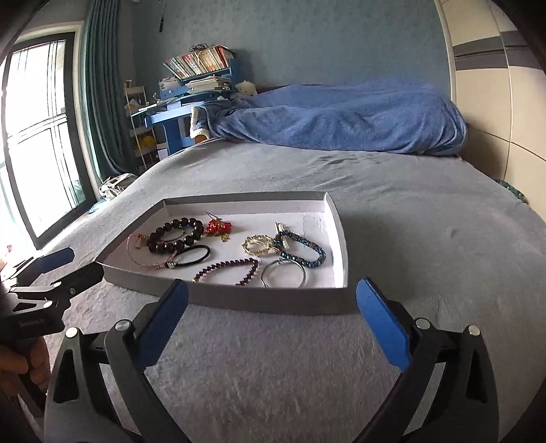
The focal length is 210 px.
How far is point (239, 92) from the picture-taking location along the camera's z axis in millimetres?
1459

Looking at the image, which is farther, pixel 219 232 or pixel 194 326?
pixel 219 232

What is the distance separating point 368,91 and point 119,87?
215.5 centimetres

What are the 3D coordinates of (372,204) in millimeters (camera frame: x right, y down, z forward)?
(184, -34, 345)

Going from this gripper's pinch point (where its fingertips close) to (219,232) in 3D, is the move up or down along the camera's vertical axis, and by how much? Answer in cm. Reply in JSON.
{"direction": "up", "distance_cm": 2.3}

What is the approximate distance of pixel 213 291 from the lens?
169 mm

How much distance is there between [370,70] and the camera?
1206 millimetres

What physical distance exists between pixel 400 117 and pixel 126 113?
7.526 feet

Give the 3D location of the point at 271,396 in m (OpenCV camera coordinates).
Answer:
(0.001, 0.121, 0.111)

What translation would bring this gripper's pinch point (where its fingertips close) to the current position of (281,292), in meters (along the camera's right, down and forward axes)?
(0.007, 0.017, 0.028)

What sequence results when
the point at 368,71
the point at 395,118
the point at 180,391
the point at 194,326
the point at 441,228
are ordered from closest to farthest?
the point at 180,391 → the point at 194,326 → the point at 441,228 → the point at 395,118 → the point at 368,71

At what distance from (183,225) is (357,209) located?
29.1cm

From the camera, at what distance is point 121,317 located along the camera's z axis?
17.0cm

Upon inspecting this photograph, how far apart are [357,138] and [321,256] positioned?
75.8 centimetres

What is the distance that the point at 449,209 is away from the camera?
303mm

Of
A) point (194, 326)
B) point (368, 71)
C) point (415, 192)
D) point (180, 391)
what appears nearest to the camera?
point (180, 391)

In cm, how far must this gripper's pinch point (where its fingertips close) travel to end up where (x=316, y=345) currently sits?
7.2

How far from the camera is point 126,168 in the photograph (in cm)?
167.5

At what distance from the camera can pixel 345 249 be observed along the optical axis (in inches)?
7.48

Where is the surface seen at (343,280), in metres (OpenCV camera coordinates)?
(0.060, 0.046, 0.160)

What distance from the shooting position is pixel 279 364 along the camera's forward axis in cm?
13.3

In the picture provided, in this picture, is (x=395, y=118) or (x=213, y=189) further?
(x=395, y=118)

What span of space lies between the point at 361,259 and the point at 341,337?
0.107m

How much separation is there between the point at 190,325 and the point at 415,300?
21.9cm

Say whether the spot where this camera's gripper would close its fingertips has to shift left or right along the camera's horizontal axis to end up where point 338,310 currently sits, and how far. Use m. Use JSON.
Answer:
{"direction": "right", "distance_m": 0.058}

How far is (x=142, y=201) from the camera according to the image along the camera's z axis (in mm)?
450

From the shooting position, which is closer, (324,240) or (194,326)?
(194,326)
